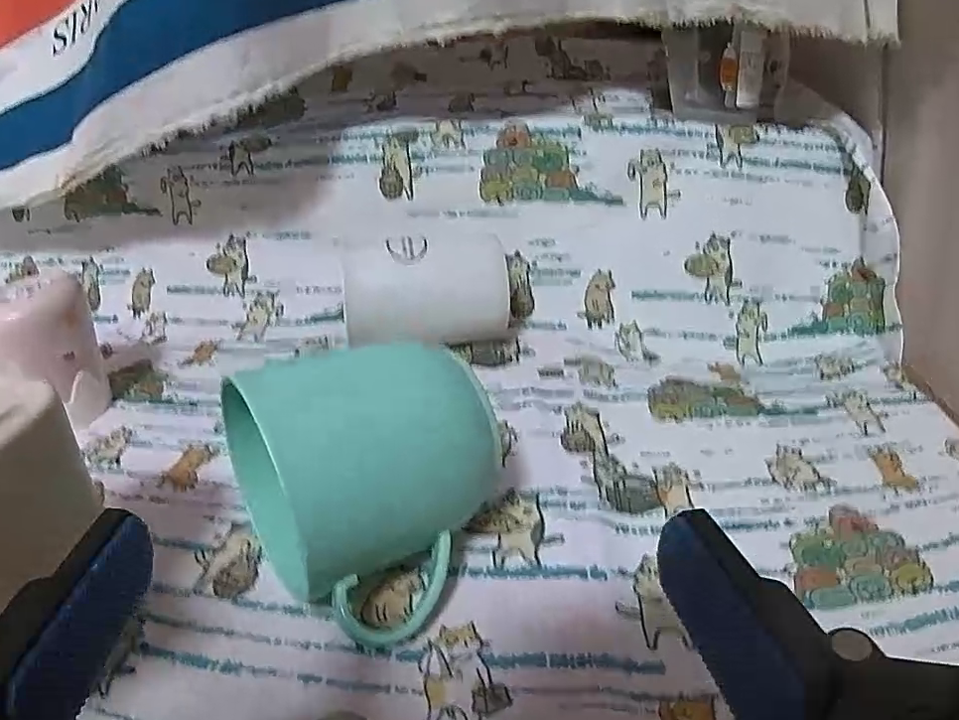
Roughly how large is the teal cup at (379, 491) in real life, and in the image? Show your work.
Physical size ≈ 11.1 cm
Edges: (340, 346), (418, 633)
Size in the image = sqrt((418 - 340)^2 + (633 - 346)^2) = 297 px
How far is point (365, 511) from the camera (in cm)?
19.7
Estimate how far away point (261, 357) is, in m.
0.446
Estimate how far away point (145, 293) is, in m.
0.520
